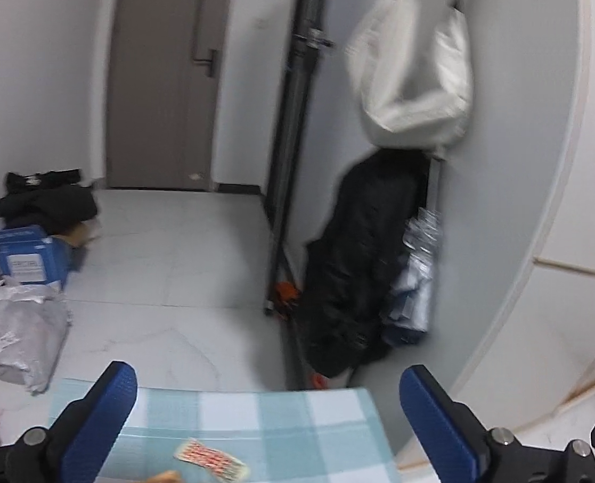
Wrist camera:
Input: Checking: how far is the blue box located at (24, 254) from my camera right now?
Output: about 36.3 in
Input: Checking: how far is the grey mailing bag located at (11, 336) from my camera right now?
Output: about 25.9 in
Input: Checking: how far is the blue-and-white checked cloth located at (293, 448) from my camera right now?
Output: about 13.4 in
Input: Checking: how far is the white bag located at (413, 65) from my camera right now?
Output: about 17.2 in
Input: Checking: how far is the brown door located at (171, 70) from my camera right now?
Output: about 77.9 in
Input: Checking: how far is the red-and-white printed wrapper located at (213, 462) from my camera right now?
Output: about 11.6 in
